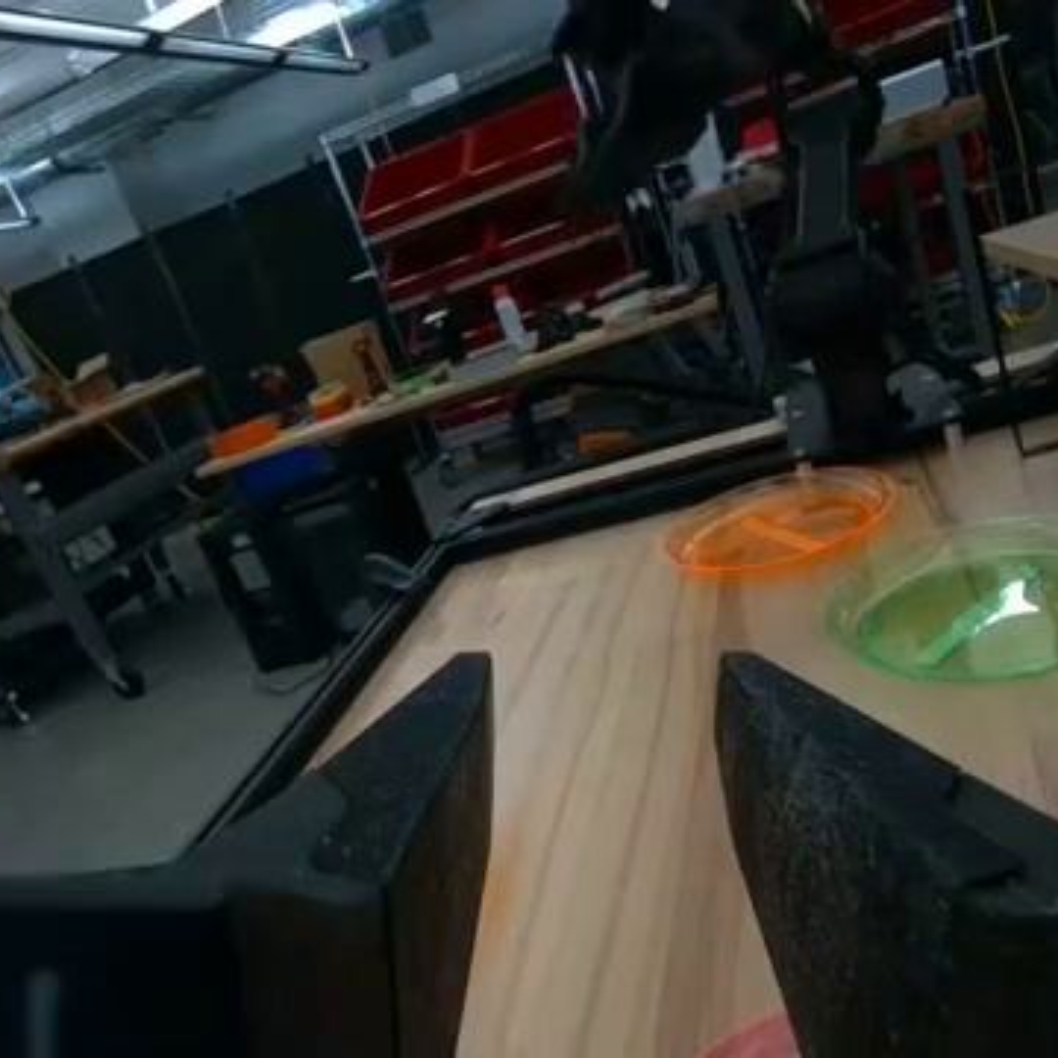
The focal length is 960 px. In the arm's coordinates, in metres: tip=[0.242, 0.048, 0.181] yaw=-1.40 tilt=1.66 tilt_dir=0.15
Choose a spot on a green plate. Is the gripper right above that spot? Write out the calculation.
Green plate: at (1009, 598)
Where the gripper would land: below the picture
Error right in the picture ≈ 0.181 m
Error up in the picture ≈ 0.356 m
Picture right, in the arm's axes = (cos(yaw), sin(yaw)) = (cos(-1.40), sin(-1.40)) = (0.170, -0.985)
Picture up, in the arm's axes = (-sin(yaw), cos(yaw)) = (0.985, 0.170)
Move = error right × picture right + error up × picture up = 0.181 × (0.170, -0.985) + 0.356 × (0.985, 0.170) = (0.381, -0.118) m
Goal = tip + move = (0.242, 0.048) + (0.381, -0.118) = (0.623, -0.070) m
Length of the move = √(0.381² + (-0.118)²) = 0.399 m
Lined up (within 0.02 m)? 0.399 ≥ 0.02, so no
